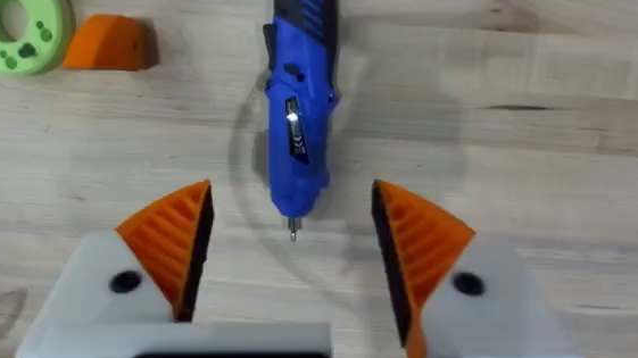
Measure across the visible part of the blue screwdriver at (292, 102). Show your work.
True size ~ 5.1 cm
Endpoints: (268, 103), (335, 102)
Size in the image = sqrt((335 - 268)**2 + (103 - 102)**2) = 67 px
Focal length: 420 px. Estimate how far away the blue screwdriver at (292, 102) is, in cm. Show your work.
Depth = focal length * true size / size in the image = 420 * 5.1 / 67 = 32.0 cm
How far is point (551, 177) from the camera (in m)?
0.348
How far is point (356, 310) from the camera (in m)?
0.388
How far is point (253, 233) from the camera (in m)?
0.377
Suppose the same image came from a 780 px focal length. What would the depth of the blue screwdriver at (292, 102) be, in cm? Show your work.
Depth = focal length * true size / size in the image = 780 * 5.1 / 67 = 59.4 cm
